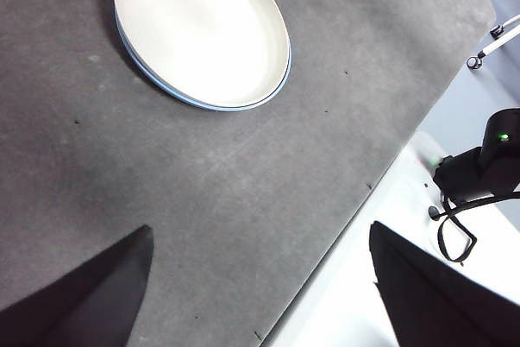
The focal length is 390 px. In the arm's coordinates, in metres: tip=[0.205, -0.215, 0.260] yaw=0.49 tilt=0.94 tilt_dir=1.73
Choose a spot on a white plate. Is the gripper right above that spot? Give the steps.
White plate: at (201, 25)
Where the gripper would land: (143, 312)
Offset right in the image ≈ 0.021 m
Offset up in the image ≈ 0.304 m
Image right, in the arm's axes = (cos(yaw), sin(yaw)) = (cos(0.49), sin(0.49)) = (0.882, 0.471)
Image up, in the arm's axes = (-sin(yaw), cos(yaw)) = (-0.471, 0.882)
Move = offset right * image right + offset up * image up = 0.021 * (0.882, 0.471) + 0.304 * (-0.471, 0.882) = (-0.125, 0.278) m
New position = tip + move = (0.205, -0.215) + (-0.125, 0.278) = (0.080, 0.063) m
Length of the move = sqrt((-0.125)^2 + 0.278^2) = 0.305 m
Lined up (within 0.02 m)? 0.305 >= 0.02, so no
